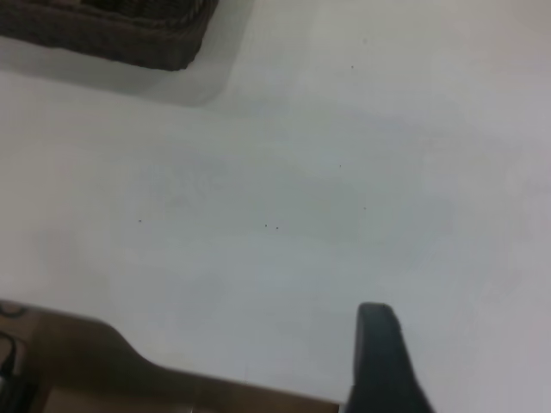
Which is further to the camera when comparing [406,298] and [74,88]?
[74,88]

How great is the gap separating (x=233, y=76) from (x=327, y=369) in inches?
11.58

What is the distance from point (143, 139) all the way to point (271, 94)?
0.13 metres

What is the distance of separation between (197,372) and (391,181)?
23.8cm

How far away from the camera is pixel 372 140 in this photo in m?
0.50

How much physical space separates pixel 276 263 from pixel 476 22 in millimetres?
342

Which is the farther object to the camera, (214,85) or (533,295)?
(214,85)

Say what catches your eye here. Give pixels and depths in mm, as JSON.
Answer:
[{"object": "basket", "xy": [128, 35], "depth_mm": 442}]

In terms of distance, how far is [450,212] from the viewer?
1.536 feet

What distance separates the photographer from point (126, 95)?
0.51 meters

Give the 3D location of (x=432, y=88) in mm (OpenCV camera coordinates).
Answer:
(160, -122, 523)

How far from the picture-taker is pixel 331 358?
41.5cm

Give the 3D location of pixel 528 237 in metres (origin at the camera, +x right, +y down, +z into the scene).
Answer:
(0.224, 0.023, 0.460)

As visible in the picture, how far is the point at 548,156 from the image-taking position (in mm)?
493

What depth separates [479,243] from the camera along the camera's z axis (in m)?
0.46

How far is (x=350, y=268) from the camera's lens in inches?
17.53

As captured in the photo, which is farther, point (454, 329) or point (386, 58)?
point (386, 58)

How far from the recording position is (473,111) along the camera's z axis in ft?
1.68
